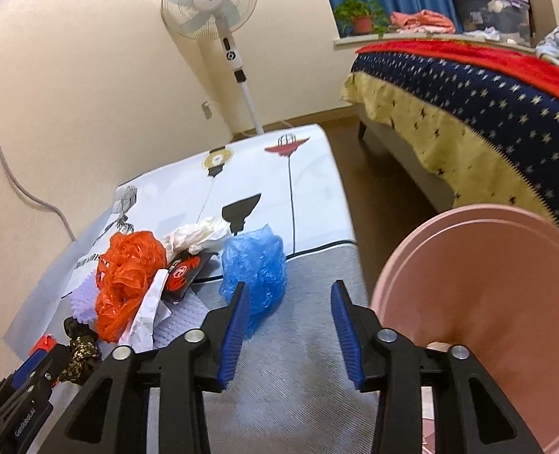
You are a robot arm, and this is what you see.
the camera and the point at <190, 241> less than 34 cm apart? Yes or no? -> yes
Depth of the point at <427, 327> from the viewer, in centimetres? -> It's about 30.0 cm away.
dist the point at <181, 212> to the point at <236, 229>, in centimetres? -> 13.2 cm
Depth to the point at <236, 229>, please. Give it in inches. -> It's 11.3 in away.
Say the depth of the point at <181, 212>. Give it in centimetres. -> The point at <181, 212> sits about 36.8 cm away.
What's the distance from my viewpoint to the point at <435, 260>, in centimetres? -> Somewhere near 21.8 cm.
